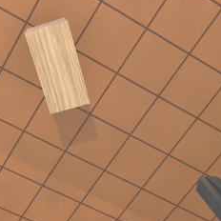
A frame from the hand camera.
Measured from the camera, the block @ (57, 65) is 6.8 inches away.
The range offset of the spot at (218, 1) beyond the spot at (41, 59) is 1.8 inches.
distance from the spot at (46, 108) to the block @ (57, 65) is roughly 2.3 inches
